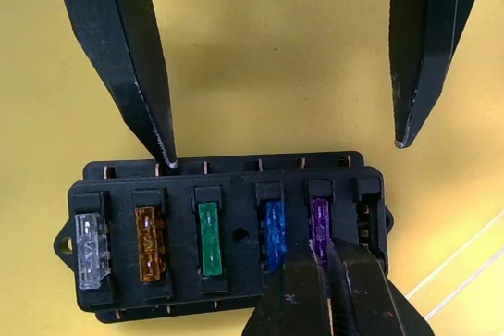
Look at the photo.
From one end to the other, the red fuse near (150, 222) is roughly 2.0cm.
The actual distance between the purple fuse near (320, 205) and the red fuse near (150, 222) is close to 4.7cm.
The red fuse near (150, 222) is at a depth of 9.6cm.
The z-distance from the camera to the purple fuse near (320, 205) is 10.4cm.
